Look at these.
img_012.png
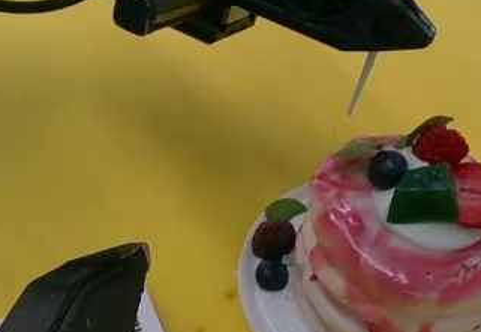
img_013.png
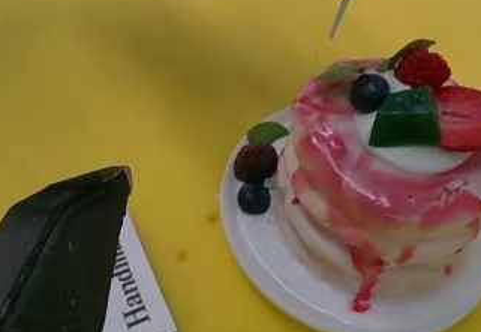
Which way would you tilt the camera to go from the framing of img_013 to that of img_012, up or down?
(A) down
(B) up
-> (B) up
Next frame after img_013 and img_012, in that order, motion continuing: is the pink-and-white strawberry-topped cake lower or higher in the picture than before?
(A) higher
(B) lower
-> (B) lower
